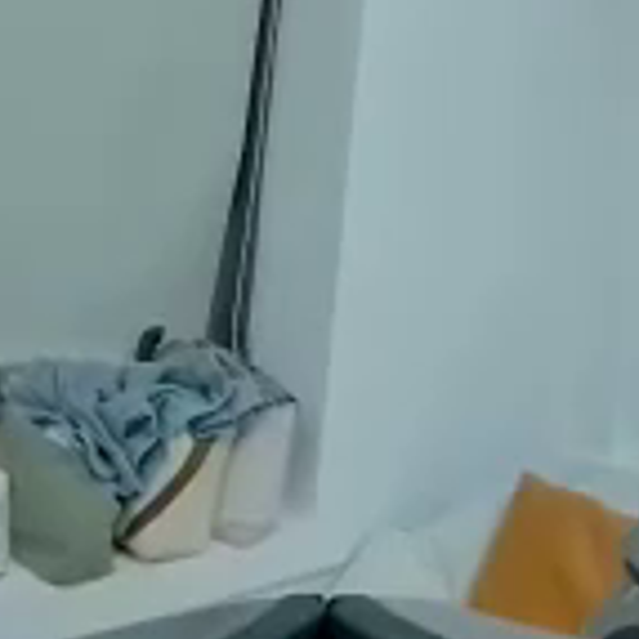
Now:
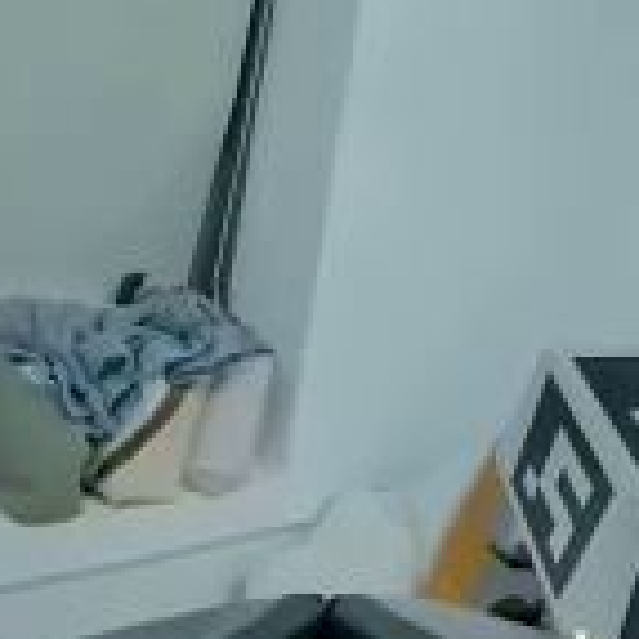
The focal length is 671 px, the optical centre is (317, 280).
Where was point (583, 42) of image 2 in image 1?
[583, 67]
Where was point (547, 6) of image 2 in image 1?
[544, 35]
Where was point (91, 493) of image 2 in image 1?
[122, 551]
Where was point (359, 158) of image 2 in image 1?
[368, 202]
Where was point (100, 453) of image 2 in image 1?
[129, 511]
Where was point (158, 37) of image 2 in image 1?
[163, 95]
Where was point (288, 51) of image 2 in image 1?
[291, 100]
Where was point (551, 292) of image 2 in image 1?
[569, 318]
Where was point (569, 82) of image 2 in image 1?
[572, 108]
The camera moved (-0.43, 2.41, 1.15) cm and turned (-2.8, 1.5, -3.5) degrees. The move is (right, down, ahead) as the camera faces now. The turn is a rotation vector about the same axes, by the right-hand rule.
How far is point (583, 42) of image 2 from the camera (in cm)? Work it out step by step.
Same point in image 1: (583, 67)
Lens distortion: too large to triangulate
Estimated depth ~ 172.5 cm
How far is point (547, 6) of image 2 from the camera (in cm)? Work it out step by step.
Same point in image 1: (544, 35)
Lens distortion: too large to triangulate
Estimated depth ~ 157.6 cm
